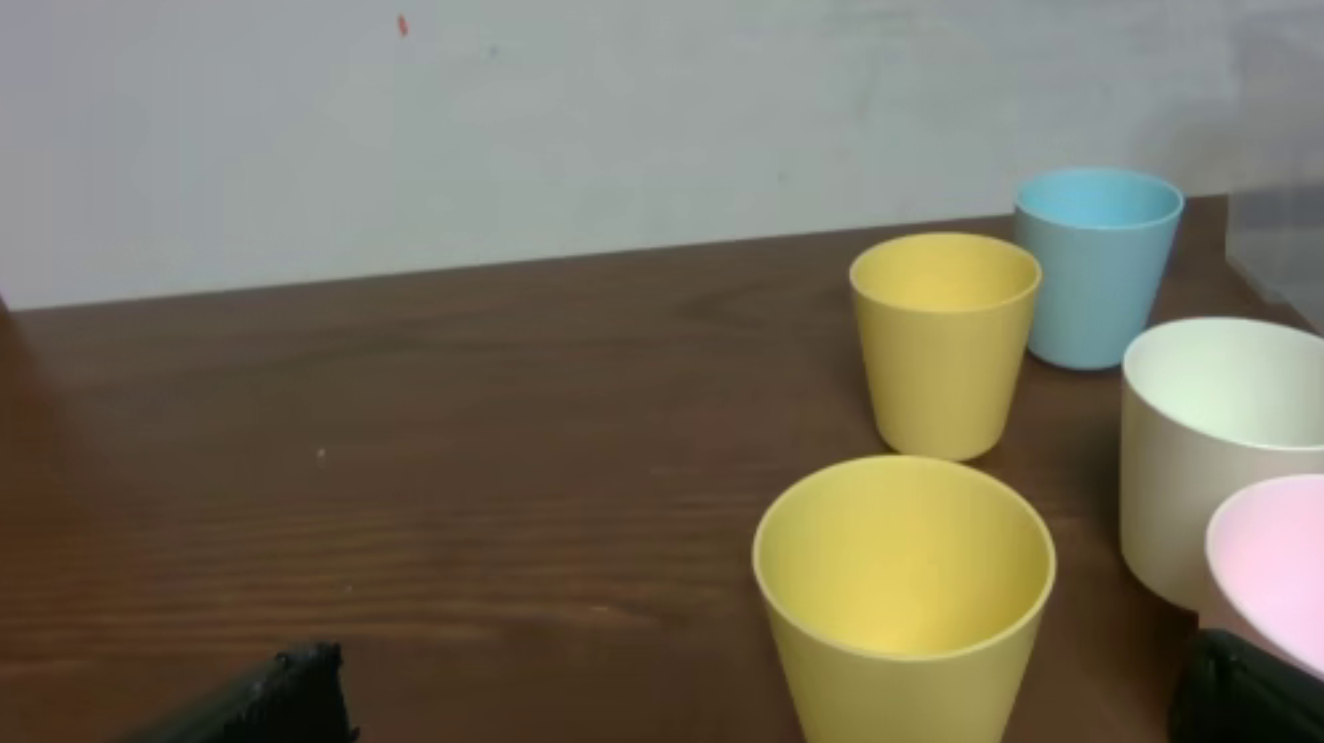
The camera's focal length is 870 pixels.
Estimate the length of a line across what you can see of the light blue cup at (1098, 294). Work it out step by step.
Actual size ≈ 10.0 cm
Opposite edges: (1098, 169), (1098, 368)
Size in the image = 368 - 169 = 199 px
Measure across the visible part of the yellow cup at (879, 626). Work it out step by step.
Actual size ≈ 7.0 cm
Opposite edges: (764, 589), (1022, 672)
Size in the image = √((1022 - 764)² + (672 - 589)²) = 271 px
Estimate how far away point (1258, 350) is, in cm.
30.1
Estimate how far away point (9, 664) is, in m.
0.331
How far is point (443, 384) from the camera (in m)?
0.478
